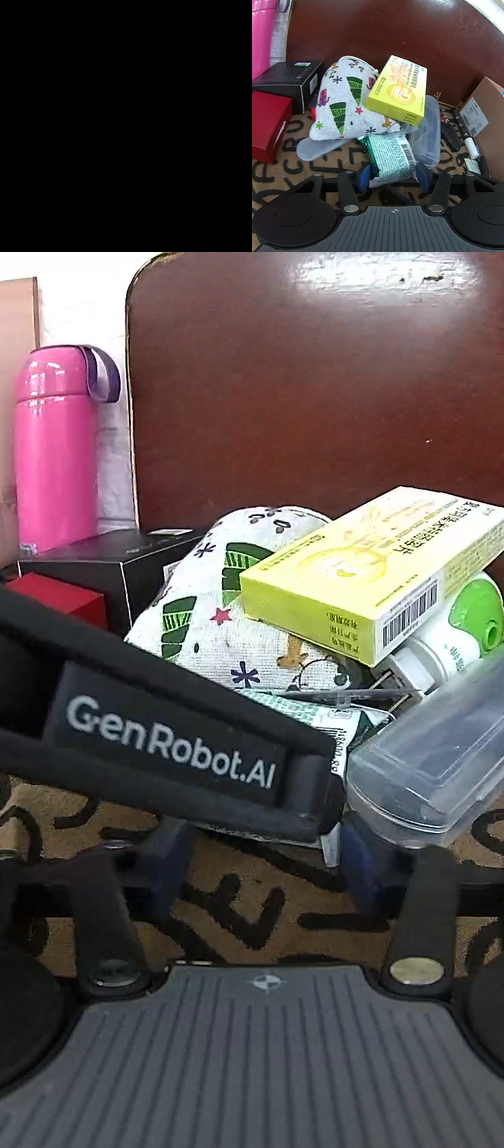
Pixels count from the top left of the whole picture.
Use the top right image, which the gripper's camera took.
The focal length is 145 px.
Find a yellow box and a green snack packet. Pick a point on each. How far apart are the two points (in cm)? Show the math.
Yellow box: pixel (399, 91), depth ~ 17.3 cm
Green snack packet: pixel (392, 155), depth ~ 16.1 cm
Gap across the image ~ 7.6 cm
Depth gap = 17.3 - 16.1 = 1.2 cm
Distance = sqrt(gap across the image**2 + depth gap**2) = sqrt(7.6**2 + 1.2**2) = 7.7 cm
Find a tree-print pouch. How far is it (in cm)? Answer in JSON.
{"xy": [345, 105], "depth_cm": 15.7}
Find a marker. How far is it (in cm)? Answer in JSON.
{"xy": [468, 139], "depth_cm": 26.0}
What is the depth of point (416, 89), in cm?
18.6
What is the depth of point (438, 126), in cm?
22.6
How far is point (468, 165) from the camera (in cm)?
22.6
